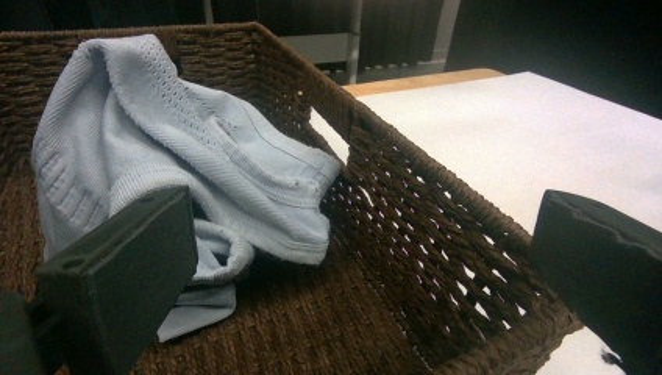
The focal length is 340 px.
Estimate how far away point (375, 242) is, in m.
0.220
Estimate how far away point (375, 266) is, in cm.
22.8
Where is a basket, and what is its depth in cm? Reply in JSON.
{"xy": [436, 235], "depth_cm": 16.2}
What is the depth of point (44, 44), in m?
0.301
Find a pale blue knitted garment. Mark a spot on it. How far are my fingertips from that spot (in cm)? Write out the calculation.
Where the fingertips would meet: at (361, 194), depth ≈ 11.2 cm
Pale blue knitted garment: at (180, 164), depth ≈ 15.5 cm
Ahead = object depth − fingertip depth = 15.5 − 11.2 = 4.3 cm
Right of the fingertips ≈ -7.9 cm
Down from the fingertips ≈ -1.3 cm
Total distance = √(ahead² + right² + down²) = √(4.3² + (-7.9)² + (-1.3)²) = 9.1 cm
